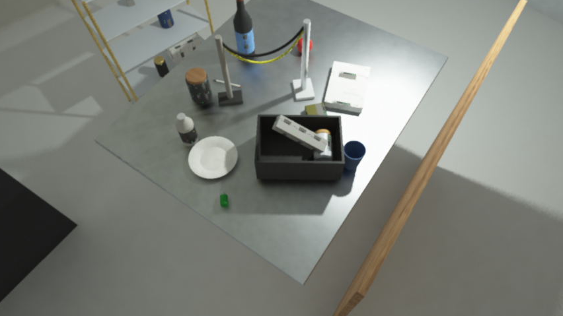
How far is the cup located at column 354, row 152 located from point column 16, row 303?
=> About 1.86 m.
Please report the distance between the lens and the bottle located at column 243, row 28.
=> About 1.49 m.
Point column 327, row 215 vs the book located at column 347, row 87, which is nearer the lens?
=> Point column 327, row 215.
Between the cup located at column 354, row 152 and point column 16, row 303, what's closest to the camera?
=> The cup located at column 354, row 152.
